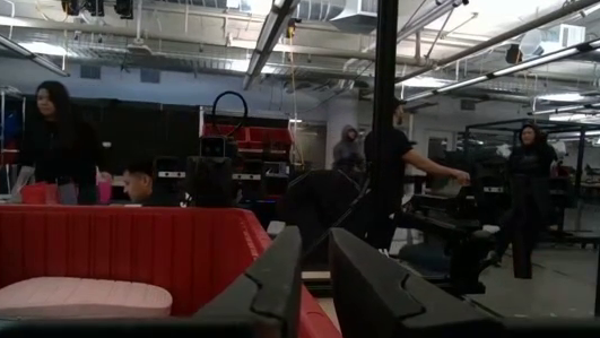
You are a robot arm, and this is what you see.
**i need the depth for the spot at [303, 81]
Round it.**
5.6 m or so.

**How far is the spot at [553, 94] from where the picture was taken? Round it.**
Close to 5.6 m.

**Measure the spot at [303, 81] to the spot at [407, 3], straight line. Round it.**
Around 2.0 m.

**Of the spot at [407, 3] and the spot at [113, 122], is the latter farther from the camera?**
yes

